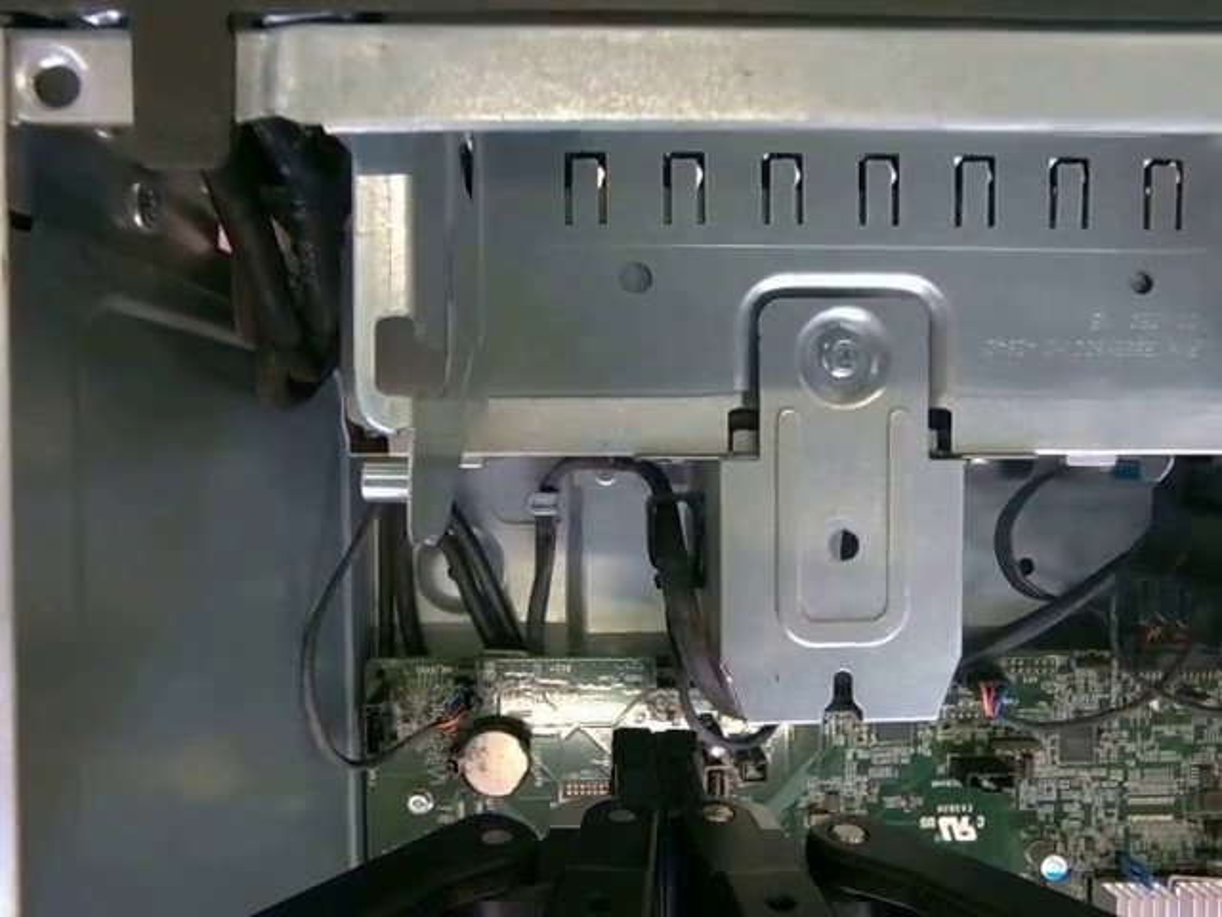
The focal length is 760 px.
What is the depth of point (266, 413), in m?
0.167
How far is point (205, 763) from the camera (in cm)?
13.6
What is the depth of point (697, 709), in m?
0.231
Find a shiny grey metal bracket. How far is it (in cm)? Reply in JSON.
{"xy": [841, 554], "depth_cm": 14.8}
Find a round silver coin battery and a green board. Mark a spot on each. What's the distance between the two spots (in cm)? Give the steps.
Round silver coin battery: pixel (499, 759), depth ≈ 22.4 cm
Green board: pixel (1070, 767), depth ≈ 23.4 cm
Difference across the image ≈ 17.7 cm
Depth difference = 23.4 − 22.4 = 1.0 cm
Distance = √(difference across the image² + depth difference²) = √(17.7² + 1.0²) = 17.7 cm
